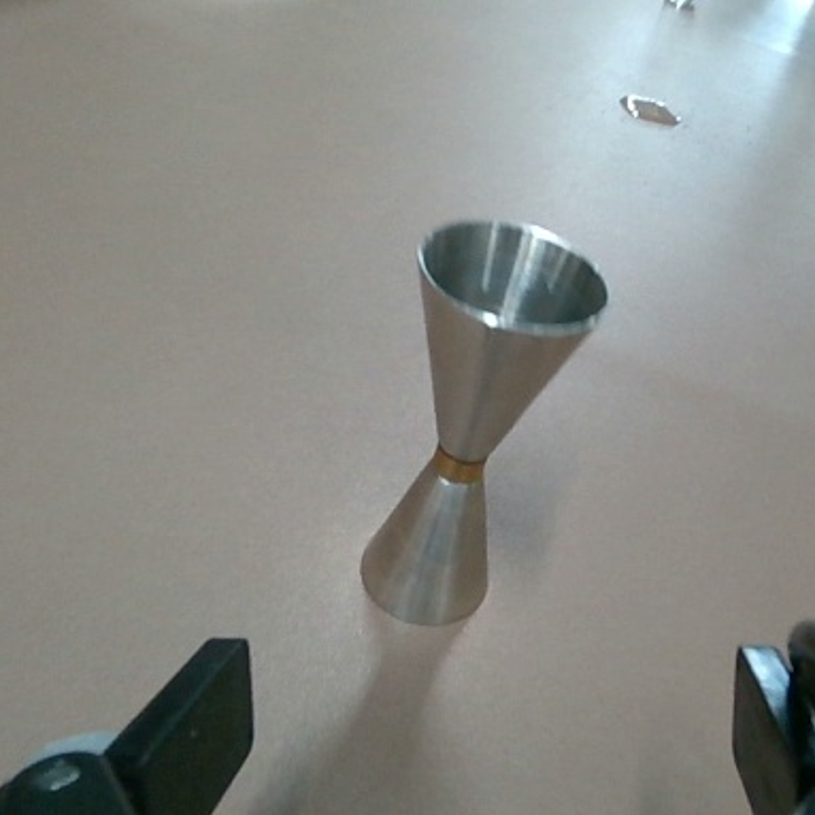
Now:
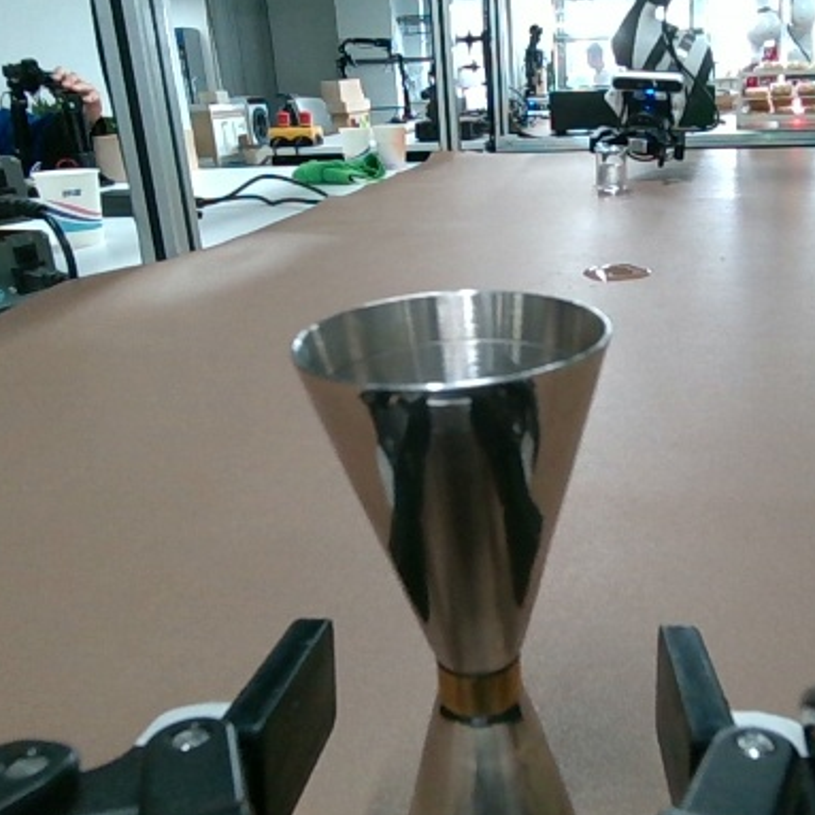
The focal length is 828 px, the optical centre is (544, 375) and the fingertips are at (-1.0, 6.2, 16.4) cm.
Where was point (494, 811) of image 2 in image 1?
[443, 536]
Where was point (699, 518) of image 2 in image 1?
[632, 376]
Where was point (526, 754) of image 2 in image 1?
[472, 510]
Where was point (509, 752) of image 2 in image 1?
[462, 506]
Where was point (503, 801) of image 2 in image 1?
[449, 532]
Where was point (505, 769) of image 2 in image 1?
[456, 515]
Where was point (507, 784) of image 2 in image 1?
[455, 523]
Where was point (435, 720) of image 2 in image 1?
[425, 473]
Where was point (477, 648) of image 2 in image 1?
[467, 446]
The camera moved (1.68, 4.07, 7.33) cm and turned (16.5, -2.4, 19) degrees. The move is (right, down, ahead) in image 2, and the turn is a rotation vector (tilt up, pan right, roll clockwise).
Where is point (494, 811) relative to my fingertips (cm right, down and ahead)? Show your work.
Match in image 1: (443, 536)
Lens distortion: small
With the camera's turn undone = (443, 536) rotated by (-16.5, 2.4, -19) degrees = (575, 823)
Shift in x = 575 - 494 = 81 px
Pixels from centre = 575 - 544 = 31 px
Depth = (focal length * move right - pixels from centre * move ahead) / shift = (828 * 1.68 - 31 * 7.33) / 81 = (1391.04 - 227.23) / 81 = 1163.81 / 81 = 14.4 cm
Right of the camera = (x - centre x) * depth / focal length = (494 - 544) * 14.4 / 828 = -0.9 cm
Down from the camera = (y - centre y) * depth / focal length = (811 - 375) * 14.4 / 828 = 7.6 cm
From the fingertips = (right, down, depth) - fingertips = (-0.9, 7.6, 14.4) - (-1.0, 6.2, 16.4) = (0.1, 1.4, -2.0) cm
Between the fingers? maybe
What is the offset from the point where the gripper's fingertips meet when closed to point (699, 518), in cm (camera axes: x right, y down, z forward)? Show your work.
Match in image 1: (632, 376)
Lens distortion: small
With the camera's turn undone = (632, 376) rotated by (-16.5, 2.4, -19) degrees = (707, 581)
Shift in y = 581 - 518 = 63 px
Pixels from centre = 581 - 375 = 206 px
Depth = (focal length * move down - pixels from centre * move ahead) / shift = (828 * 4.07 - 206 * 7.33) / 63 = (3369.96 - 1509.98) / 63 = 1859.98 / 63 = 29.5 cm
Right of the camera = (x - centre x) * depth / focal length = (699 - 544) * 29.5 / 828 = 5.5 cm
Down from the camera = (y - centre y) * depth / focal length = (518 - 375) * 29.5 / 828 = 5.1 cm
From the fingertips = (right, down, depth) - fingertips = (5.5, 5.1, 29.5) - (-1.0, 6.2, 16.4) = (6.5, -1.1, 13.1) cm
Between the fingers? no
